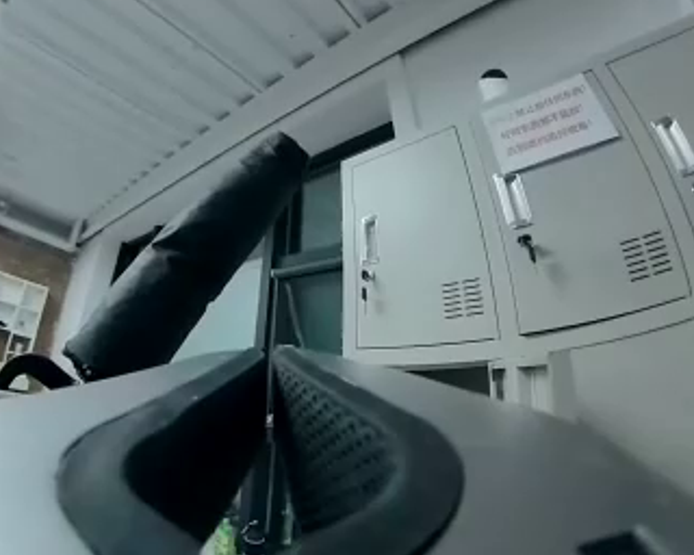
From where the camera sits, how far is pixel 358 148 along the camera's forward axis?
181.3 cm

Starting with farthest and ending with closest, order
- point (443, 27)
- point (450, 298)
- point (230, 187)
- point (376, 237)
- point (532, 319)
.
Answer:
point (443, 27), point (376, 237), point (450, 298), point (532, 319), point (230, 187)

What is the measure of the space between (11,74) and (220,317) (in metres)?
2.293

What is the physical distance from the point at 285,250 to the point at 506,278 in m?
1.554

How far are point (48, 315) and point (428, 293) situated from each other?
4732 mm

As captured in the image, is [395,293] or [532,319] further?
[395,293]

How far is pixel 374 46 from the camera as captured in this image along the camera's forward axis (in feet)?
4.379

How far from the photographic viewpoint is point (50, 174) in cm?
241.1

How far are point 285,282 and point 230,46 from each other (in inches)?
54.19

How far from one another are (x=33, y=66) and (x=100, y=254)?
2.521m

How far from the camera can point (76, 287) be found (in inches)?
130.77

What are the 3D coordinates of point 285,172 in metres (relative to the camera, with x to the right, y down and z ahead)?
(-0.051, -0.088, 0.262)

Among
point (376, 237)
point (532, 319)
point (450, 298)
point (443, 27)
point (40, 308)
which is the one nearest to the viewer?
point (532, 319)

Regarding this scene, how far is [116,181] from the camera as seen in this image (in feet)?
8.530

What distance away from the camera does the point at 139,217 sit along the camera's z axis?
2.848 meters

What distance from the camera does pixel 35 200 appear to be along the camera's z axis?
9.527ft

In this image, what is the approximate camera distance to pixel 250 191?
0.802 ft

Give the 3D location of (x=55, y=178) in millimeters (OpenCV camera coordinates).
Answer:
(-3046, -881, 2485)

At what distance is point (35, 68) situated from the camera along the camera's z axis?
120.8 centimetres

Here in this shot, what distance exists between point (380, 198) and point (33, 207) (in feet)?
15.693

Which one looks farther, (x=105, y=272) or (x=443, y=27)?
(x=105, y=272)

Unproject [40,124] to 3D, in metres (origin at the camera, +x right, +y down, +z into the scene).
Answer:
(-2.472, -1.115, 1.719)

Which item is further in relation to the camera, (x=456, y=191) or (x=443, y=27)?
(x=443, y=27)
